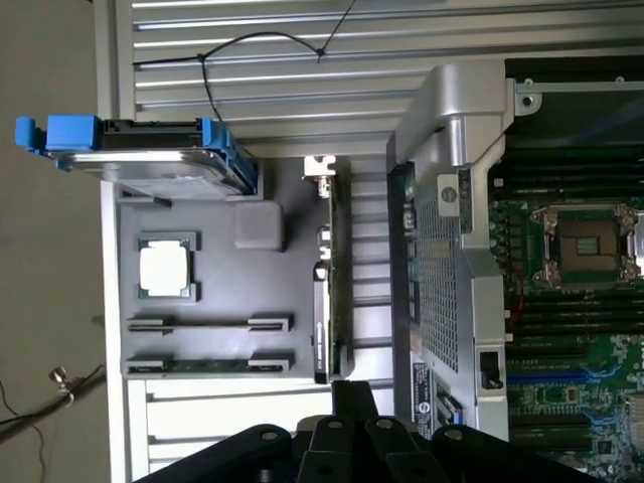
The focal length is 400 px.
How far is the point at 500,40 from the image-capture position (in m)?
0.384

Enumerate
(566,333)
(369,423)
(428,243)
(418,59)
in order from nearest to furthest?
(369,423) → (428,243) → (566,333) → (418,59)

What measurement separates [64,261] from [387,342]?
3.990 ft

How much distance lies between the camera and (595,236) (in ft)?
1.183

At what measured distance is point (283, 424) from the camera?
0.376m

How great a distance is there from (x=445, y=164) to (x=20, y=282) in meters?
1.431

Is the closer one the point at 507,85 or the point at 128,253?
the point at 507,85

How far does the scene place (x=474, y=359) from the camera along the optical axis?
20.9 cm

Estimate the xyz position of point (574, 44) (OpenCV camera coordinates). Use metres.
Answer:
(0.247, -0.197, 0.382)

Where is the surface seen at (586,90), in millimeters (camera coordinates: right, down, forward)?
(145, -85, 214)

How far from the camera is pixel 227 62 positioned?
1.269ft

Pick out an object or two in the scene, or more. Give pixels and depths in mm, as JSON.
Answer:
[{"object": "silver processor chip", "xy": [165, 269], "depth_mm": 356}, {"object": "open computer case", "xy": [453, 201], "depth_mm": 226}, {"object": "hard drive", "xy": [141, 161], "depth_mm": 230}, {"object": "ram", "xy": [205, 364], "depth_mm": 358}, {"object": "grey tray", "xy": [217, 301], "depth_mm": 368}]

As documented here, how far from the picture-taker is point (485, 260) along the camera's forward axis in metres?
0.219

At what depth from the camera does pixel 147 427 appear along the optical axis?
1.230 feet

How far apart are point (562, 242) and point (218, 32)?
0.385m

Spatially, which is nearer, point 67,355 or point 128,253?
point 128,253

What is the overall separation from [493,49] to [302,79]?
7.46 inches

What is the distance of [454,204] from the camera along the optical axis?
8.90 inches
